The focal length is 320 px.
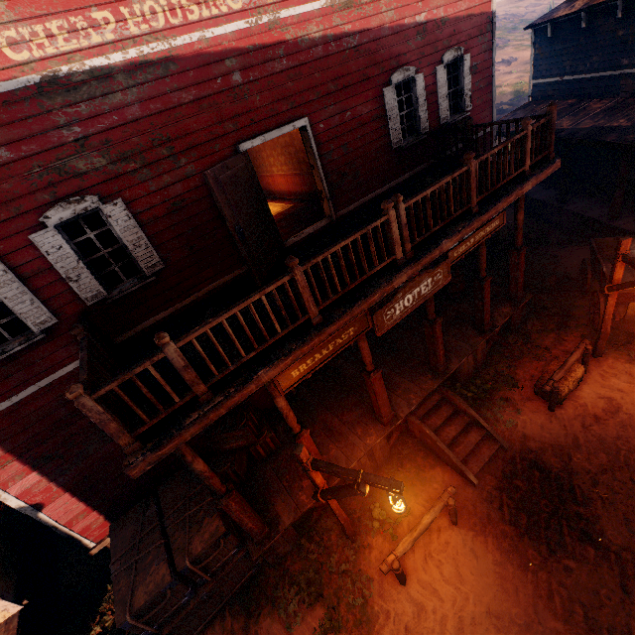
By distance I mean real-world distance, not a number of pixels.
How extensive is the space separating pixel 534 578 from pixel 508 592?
51 cm

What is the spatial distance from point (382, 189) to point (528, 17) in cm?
8500

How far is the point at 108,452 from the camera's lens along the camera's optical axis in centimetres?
686

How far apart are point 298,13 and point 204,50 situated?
212cm

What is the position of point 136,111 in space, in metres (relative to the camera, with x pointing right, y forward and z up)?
(-3.03, 5.32, 3.45)

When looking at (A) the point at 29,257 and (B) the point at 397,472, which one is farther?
(B) the point at 397,472

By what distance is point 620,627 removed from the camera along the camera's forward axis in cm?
477

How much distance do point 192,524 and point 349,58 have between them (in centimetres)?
1038

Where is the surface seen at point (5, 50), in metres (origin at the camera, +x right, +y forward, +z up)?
(-4.27, 4.35, 3.66)

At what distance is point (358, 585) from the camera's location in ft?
20.0

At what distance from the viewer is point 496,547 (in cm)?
595

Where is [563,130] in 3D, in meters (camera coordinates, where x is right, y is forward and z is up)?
(9.12, 11.79, 6.94)

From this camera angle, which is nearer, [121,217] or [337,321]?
[337,321]

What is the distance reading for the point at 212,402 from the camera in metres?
4.16

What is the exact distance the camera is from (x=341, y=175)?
7.92 meters

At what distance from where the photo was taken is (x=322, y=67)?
22.4 feet

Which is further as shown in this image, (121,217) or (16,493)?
(16,493)

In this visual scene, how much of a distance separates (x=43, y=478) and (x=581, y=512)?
1043 centimetres

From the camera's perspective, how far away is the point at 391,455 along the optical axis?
7.86 metres

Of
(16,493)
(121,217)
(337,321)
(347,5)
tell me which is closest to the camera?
(337,321)

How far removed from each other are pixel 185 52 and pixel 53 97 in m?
2.21

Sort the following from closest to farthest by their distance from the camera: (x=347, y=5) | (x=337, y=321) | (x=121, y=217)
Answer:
(x=337, y=321), (x=121, y=217), (x=347, y=5)

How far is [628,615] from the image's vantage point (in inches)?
190
